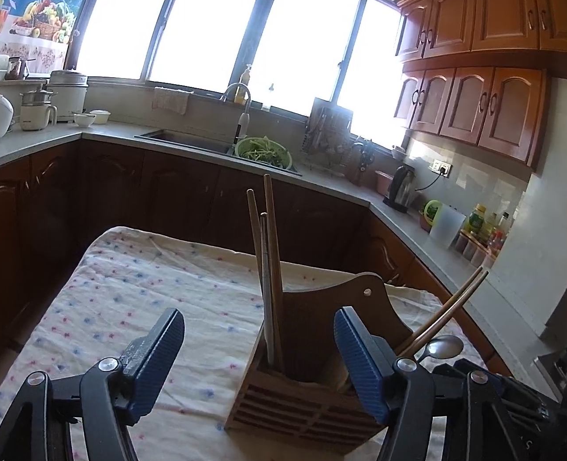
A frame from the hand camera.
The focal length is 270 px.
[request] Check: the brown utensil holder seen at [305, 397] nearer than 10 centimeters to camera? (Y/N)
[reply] N
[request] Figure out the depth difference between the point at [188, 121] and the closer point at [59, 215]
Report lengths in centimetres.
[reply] about 56.1 centimeters
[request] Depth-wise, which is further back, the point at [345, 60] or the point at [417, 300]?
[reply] the point at [345, 60]
